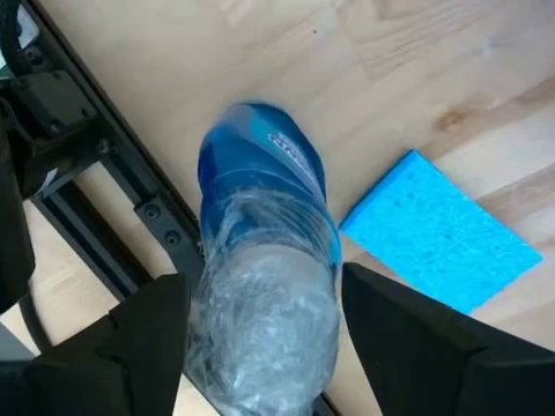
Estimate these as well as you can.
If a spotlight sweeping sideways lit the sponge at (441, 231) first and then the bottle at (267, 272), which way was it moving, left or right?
Left.
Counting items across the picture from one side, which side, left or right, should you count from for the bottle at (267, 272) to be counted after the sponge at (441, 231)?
Right.
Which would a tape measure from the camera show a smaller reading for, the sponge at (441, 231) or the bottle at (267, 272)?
The bottle.
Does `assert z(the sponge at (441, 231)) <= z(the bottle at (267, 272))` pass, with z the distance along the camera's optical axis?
No.
